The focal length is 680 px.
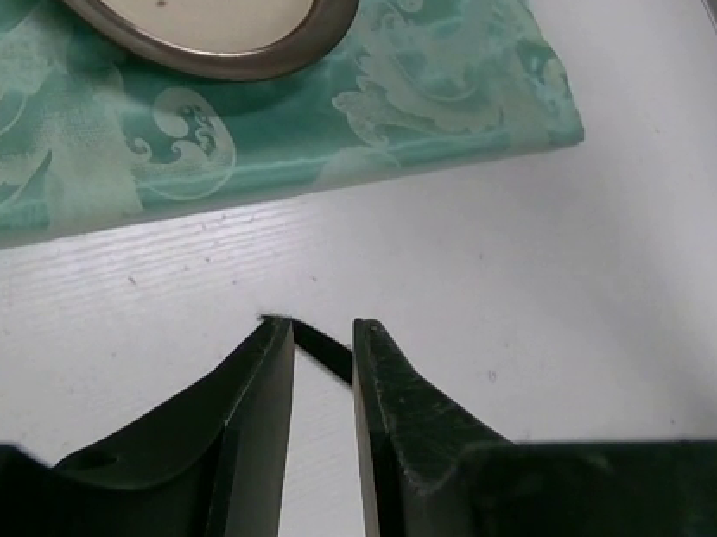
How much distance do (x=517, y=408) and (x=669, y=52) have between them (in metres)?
0.431

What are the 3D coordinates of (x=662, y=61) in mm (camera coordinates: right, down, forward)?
(298, -203, 661)

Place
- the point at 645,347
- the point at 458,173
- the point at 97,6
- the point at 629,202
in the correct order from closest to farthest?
the point at 97,6 < the point at 458,173 < the point at 645,347 < the point at 629,202

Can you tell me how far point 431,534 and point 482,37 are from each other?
0.530 m

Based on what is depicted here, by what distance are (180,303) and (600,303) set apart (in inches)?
12.76

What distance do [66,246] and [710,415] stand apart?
19.67 inches

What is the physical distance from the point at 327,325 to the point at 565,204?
23.9 cm

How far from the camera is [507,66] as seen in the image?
53.2 centimetres

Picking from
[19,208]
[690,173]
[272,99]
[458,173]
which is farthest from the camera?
[690,173]

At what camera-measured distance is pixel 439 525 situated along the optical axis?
0.044 meters

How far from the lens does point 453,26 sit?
0.518 m

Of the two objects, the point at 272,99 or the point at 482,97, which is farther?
the point at 482,97

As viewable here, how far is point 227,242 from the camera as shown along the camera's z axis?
38.3 centimetres

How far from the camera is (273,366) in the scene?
11.8 centimetres

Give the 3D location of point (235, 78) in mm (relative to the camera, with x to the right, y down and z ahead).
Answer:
(-71, -109, 386)

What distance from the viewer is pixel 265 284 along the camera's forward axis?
38.8 cm

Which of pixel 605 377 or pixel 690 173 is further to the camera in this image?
pixel 690 173

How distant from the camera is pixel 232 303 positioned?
37.5 centimetres

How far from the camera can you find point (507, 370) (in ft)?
1.503

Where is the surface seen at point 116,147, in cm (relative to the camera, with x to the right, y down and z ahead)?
(-13.0, -6.5, 35.7)

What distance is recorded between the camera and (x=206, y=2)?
0.407m

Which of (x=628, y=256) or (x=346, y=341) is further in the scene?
(x=628, y=256)

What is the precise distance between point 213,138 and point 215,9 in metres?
0.088
